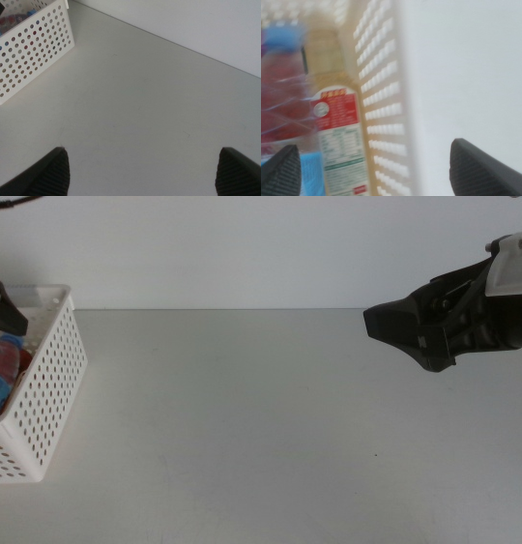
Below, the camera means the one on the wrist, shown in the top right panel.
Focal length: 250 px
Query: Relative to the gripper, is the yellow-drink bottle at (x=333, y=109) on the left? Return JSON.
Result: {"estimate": true}
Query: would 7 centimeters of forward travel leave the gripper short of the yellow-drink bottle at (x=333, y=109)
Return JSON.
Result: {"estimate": true}
